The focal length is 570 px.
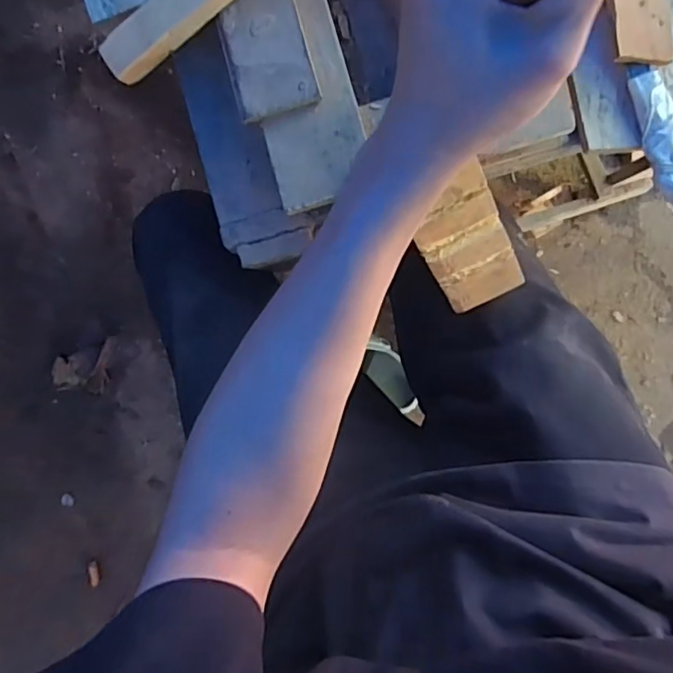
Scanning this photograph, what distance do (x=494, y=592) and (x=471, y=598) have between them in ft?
0.05

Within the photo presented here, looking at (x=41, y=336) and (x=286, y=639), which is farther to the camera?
(x=41, y=336)

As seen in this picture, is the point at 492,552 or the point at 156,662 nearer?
the point at 156,662

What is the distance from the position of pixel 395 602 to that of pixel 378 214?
0.29 m

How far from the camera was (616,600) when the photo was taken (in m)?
0.40

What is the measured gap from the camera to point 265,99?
0.43 m

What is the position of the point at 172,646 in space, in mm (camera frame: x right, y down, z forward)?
(-74, 133, 295)

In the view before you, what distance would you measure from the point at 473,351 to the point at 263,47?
0.31m

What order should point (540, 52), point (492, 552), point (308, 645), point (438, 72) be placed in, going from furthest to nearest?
point (308, 645), point (492, 552), point (438, 72), point (540, 52)

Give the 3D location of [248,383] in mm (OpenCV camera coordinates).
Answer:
(-48, 21, 328)

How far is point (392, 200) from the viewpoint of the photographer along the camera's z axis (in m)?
0.27

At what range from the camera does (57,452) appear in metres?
1.24

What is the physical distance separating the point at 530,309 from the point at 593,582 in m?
0.19

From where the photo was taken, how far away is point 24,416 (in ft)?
4.04

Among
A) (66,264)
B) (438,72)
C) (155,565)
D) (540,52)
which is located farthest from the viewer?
(66,264)

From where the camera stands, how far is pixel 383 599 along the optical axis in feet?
1.47

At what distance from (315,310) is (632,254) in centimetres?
95.6

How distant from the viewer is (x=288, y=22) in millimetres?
424

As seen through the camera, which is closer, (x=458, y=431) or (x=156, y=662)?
(x=156, y=662)

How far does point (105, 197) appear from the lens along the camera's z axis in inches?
46.29

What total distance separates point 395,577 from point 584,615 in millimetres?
122

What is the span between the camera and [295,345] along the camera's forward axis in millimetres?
309

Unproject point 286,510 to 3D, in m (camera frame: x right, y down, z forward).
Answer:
(-0.028, 0.093, 0.356)
